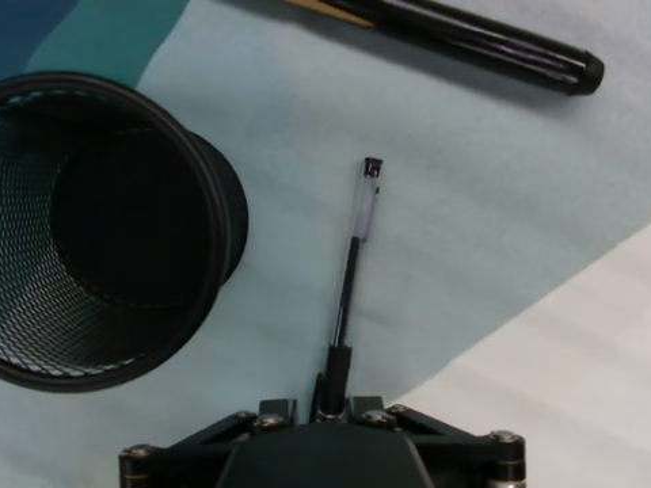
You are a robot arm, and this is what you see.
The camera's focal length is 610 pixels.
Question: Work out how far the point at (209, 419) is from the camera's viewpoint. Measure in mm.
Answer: 277 mm

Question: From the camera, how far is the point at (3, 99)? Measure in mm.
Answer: 171 mm

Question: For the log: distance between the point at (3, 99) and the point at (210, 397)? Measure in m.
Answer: 0.157 m

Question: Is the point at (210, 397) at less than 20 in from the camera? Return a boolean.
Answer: true

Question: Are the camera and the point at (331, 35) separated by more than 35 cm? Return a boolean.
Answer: false

